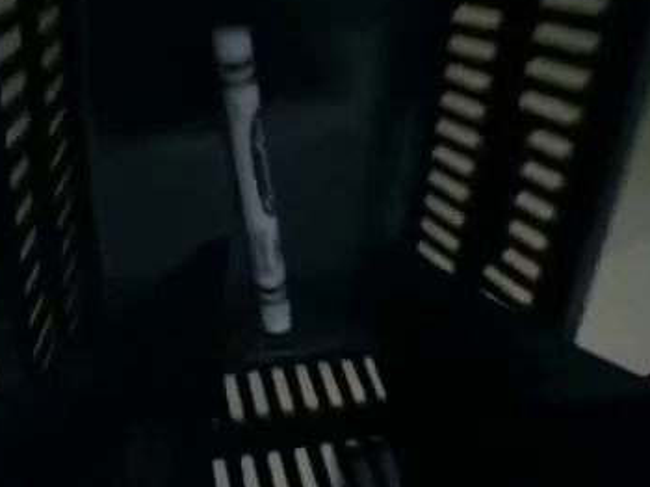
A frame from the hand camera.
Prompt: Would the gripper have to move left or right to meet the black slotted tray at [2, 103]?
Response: Left, I think.

